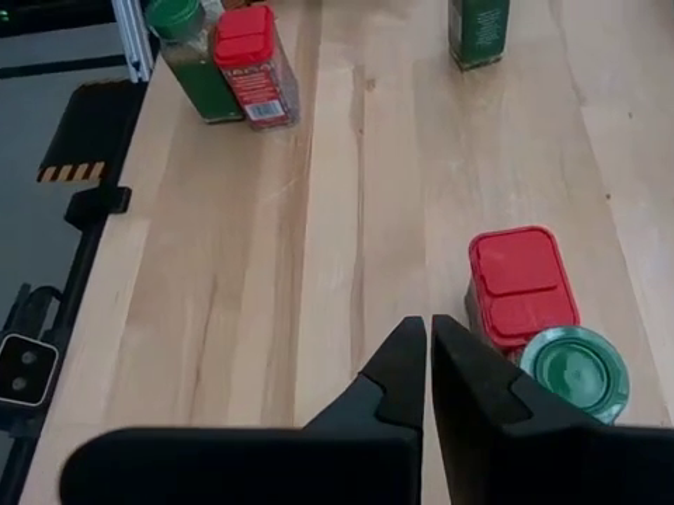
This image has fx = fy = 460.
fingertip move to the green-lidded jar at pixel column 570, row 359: 70 mm to the right, then 54 mm down, then 70 mm forward.
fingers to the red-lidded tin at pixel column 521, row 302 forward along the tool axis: 114 mm.
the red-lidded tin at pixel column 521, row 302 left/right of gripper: Right.
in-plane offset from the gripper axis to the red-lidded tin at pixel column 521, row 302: 61 mm to the right, then 49 mm down.
